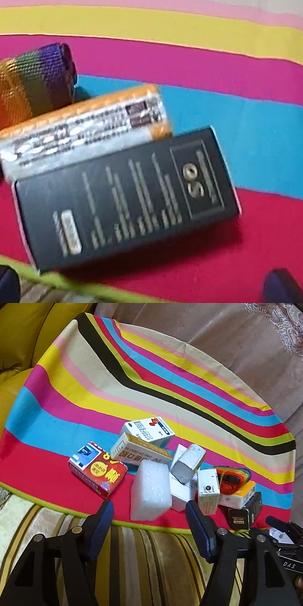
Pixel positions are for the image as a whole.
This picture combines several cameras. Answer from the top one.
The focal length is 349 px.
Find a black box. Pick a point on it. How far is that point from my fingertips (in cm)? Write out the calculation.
Where the fingertips would meet: at (144, 270), depth ~ 12.9 cm
Black box: at (126, 196), depth ~ 12.9 cm
Ahead = object depth - fingertip depth = 12.9 - 12.9 = 0.0 cm
Right of the fingertips ~ -0.7 cm
Down from the fingertips ~ -2.8 cm
Straight-line distance = sqrt(ahead**2 + right**2 + down**2) = sqrt(0.0**2 + (-0.7)**2 + (-2.8)**2) = 2.9 cm
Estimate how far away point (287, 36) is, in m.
0.237
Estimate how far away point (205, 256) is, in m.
0.157
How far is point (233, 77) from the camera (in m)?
0.216
